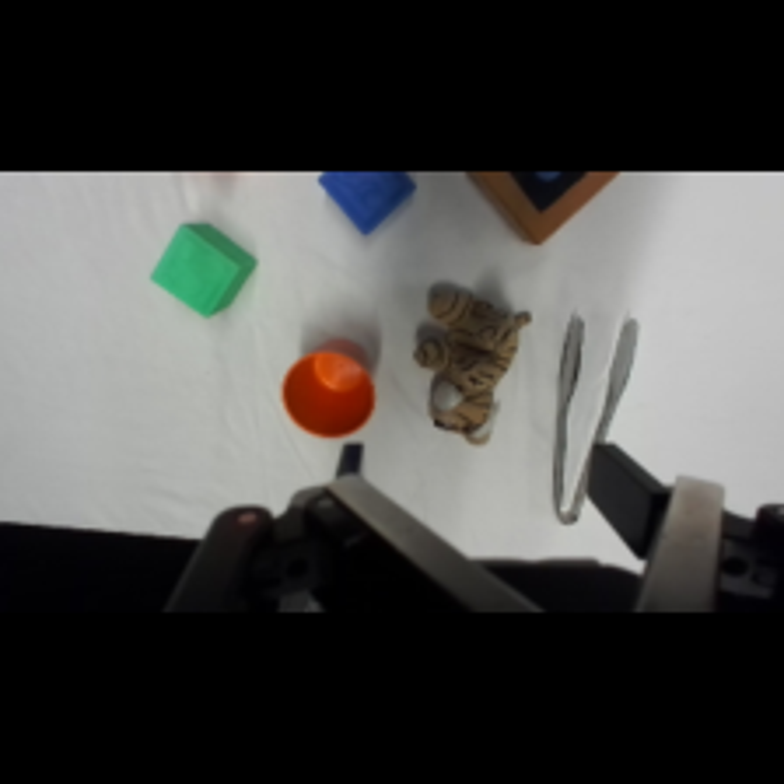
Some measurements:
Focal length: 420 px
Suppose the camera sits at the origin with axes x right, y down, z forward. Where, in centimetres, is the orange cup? (-6.9, -0.4, 43.7)
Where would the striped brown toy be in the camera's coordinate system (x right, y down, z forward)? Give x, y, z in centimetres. (7.0, -3.8, 38.6)
